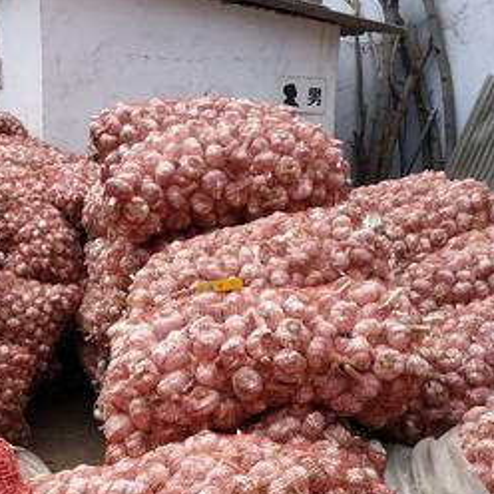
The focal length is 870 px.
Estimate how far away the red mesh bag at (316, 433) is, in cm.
235.5
